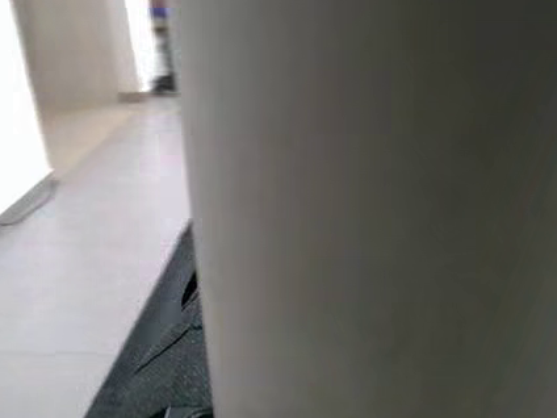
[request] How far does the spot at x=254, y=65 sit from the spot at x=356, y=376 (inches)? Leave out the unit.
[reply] 1.2
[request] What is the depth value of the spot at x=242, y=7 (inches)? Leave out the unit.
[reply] 1.7
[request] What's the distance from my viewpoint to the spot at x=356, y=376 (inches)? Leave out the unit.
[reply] 2.1
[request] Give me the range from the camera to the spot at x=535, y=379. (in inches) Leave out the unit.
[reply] 2.0
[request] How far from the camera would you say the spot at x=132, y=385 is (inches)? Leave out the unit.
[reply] 2.7
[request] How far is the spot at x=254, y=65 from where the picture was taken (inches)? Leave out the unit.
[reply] 1.7
